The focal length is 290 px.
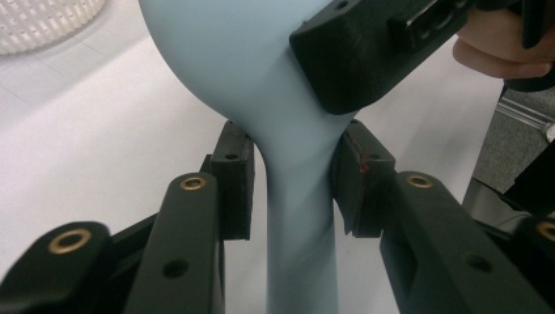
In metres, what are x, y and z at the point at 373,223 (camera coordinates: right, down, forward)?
(0.027, 0.019, 0.081)

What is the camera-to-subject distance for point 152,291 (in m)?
0.046

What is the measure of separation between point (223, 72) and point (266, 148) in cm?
2.6

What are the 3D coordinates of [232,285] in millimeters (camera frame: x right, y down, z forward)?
(-23, 65, 143)

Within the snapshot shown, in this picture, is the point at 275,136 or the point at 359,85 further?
the point at 275,136

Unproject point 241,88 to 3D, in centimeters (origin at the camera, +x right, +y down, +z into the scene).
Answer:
(-1.0, -1.9, 7.8)

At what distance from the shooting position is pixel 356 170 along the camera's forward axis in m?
0.079

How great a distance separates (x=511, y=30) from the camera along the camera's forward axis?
0.124m

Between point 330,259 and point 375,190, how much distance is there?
3.6cm

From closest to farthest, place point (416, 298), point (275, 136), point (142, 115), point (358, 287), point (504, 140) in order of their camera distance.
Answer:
point (416, 298) < point (275, 136) < point (358, 287) < point (142, 115) < point (504, 140)

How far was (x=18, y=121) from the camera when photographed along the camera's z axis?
18.5cm

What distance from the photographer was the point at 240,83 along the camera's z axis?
7.8 cm

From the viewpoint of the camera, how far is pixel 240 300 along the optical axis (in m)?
0.140

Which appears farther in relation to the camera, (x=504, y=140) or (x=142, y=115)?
(x=504, y=140)

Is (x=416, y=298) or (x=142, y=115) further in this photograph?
(x=142, y=115)

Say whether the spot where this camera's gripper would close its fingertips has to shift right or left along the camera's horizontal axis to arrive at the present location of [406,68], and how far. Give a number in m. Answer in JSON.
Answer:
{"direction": "right", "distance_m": 0.028}

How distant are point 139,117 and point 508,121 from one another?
122.5 cm

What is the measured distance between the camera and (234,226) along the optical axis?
3.36 inches

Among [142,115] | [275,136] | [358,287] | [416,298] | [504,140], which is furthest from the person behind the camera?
[504,140]

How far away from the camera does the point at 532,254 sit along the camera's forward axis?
6.1 cm

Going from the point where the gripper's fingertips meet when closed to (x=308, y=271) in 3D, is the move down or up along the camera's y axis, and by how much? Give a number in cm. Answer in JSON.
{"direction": "down", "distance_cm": 4.4}

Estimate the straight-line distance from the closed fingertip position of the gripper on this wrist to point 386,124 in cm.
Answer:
11.7

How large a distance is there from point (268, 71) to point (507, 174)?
110.2 cm

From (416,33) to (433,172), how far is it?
0.140 m

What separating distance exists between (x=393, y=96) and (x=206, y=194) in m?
0.184

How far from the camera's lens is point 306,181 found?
91mm

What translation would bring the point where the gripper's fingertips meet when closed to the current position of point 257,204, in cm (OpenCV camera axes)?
(-1.7, 3.2, 5.8)
